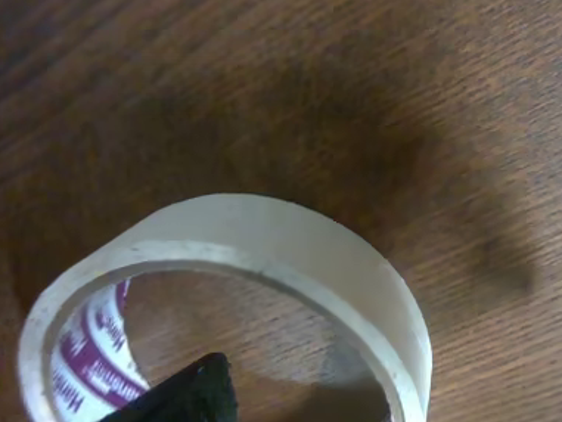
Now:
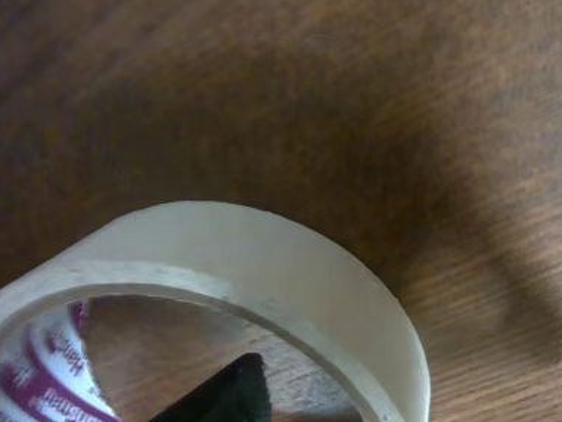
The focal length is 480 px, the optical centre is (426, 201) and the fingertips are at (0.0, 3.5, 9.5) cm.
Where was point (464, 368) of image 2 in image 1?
[461, 342]
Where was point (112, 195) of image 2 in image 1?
[156, 189]
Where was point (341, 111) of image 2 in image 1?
[356, 115]
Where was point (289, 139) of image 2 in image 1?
[311, 139]
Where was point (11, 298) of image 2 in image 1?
[81, 274]
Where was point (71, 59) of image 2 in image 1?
[126, 72]
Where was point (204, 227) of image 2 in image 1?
[238, 215]
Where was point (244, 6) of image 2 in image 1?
[276, 27]
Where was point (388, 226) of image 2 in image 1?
[396, 214]
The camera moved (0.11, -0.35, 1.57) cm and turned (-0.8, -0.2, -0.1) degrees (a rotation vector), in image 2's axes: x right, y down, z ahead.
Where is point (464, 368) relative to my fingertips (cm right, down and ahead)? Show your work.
Same point in image 1: (461, 342)
Lens distortion: small
Corrected for the turn = (461, 342) rotated by (0.8, 0.2, 0.1) degrees = (462, 335)
Parallax in y = 335 - 368 = -33 px
Pixels from centre = 335 - 201 = 134 px
Depth = (focal length · move down - pixels from centre · move ahead) / parallax = (480 · (-0.35) - 134 · 1.57) / (-33) = (-168 - 210.38) / (-33) = -378.38 / (-33) = 11.5 cm
Right of the camera = (x - centre x) · depth / focal length = (464 - 426) · 11.5 / 480 = 0.9 cm
Down from the camera = (y - centre y) · depth / focal length = (368 - 201) · 11.5 / 480 = 4.0 cm
From the fingertips = (right, down, depth) - fingertips = (0.9, 4.0, 11.5) - (0.0, 3.5, 9.5) = (0.9, 0.5, 2.0) cm
Would the fingertips close on that exact spot? no
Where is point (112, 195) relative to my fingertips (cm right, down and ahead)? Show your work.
Same point in image 1: (156, 189)
Lens distortion: small
Corrected for the turn = (156, 189) rotated by (0.8, 0.2, 0.1) degrees = (158, 182)
Parallax in x = 158 - 112 = 46 px
Pixels from centre = 158 - 426 = -268 px
Depth = (focal length · move right - pixels from centre · move ahead) / parallax = (480 · 0.11 - (-268) · 1.57) / 46 = (52.8 - (-420.76)) / 46 = 473.56 / 46 = 10.3 cm
Right of the camera = (x - centre x) · depth / focal length = (112 - 426) · 10.3 / 480 = -6.7 cm
Down from the camera = (y - centre y) · depth / focal length = (195 - 201) · 10.3 / 480 = -0.1 cm
From the fingertips = (right, down, depth) - fingertips = (-6.7, -0.1, 10.3) - (0.0, 3.5, 9.5) = (-6.7, -3.6, 0.8) cm
Would the fingertips close on that exact spot? no
